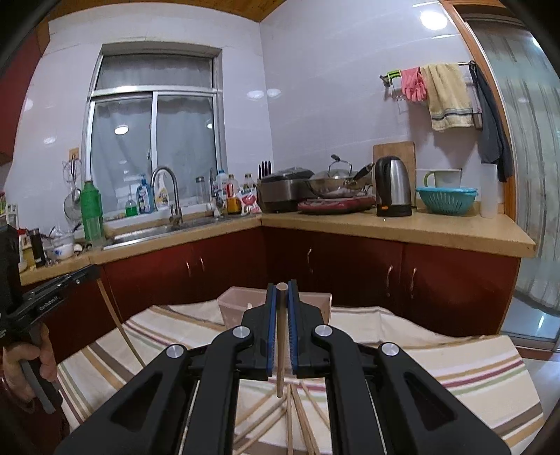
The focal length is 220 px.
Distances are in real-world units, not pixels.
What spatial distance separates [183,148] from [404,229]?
1629mm

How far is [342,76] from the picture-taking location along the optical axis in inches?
42.75

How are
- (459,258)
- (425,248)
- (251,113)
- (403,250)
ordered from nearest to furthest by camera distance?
(459,258), (425,248), (403,250), (251,113)

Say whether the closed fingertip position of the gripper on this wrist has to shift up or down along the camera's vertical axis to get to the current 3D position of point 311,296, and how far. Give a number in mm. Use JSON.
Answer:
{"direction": "down", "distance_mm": 62}

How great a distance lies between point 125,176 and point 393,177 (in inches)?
65.60

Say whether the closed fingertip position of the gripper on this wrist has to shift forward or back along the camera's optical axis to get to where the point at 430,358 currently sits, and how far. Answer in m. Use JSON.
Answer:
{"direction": "forward", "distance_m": 0.156}

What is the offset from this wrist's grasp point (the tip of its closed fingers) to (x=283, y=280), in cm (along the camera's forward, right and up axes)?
(93.7, 1.2, -18.6)

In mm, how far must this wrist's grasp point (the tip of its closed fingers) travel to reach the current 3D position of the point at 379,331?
415

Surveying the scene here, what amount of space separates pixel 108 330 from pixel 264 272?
852 millimetres

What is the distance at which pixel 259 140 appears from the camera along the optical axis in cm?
170.0

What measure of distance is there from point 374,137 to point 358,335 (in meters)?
1.089

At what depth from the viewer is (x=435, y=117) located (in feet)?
2.339

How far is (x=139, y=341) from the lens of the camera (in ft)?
1.371

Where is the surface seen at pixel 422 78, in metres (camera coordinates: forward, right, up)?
(0.650, 0.685, 0.761)

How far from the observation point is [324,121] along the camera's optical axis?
130.3 cm

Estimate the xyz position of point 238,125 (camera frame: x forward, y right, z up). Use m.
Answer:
(1.560, -0.346, 0.902)

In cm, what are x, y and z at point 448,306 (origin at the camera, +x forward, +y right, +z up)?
(45.8, 48.6, -20.5)

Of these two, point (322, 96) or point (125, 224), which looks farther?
point (322, 96)

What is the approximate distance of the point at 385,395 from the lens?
0.048m

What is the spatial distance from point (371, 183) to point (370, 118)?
405 millimetres

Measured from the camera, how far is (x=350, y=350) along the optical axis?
64mm

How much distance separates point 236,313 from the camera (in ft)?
1.065

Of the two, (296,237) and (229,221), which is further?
(229,221)

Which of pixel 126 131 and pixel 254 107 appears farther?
pixel 254 107

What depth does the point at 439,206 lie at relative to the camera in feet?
2.238

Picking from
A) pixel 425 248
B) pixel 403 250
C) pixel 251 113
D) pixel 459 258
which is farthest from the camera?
pixel 251 113

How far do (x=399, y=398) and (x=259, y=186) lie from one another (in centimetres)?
138.1
